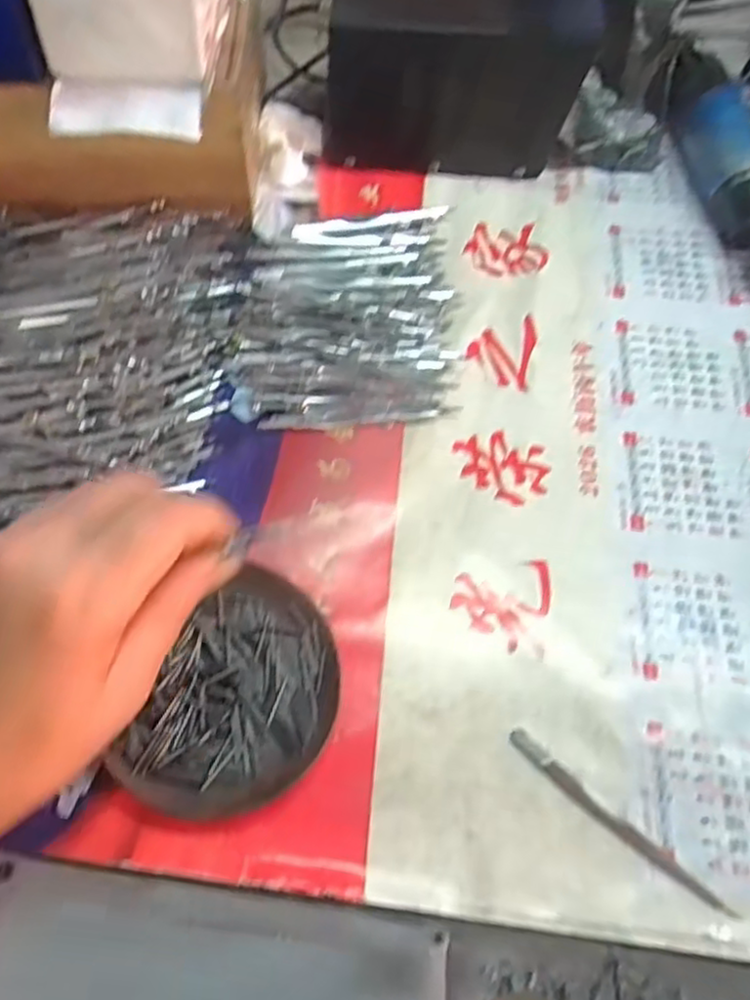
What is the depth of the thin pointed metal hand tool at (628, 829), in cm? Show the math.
Edges: (510, 731), (734, 919)
Actual size across the view ≈ 13.0 cm
Apparent size = sqrt((734 - 510)^2 + (919 - 731)^2) = 292 px
Focal length ≈ 690 px
Distance from the camera = focal length * actual size / apparent size = 690 * 13.0 / 292 = 30.7 cm
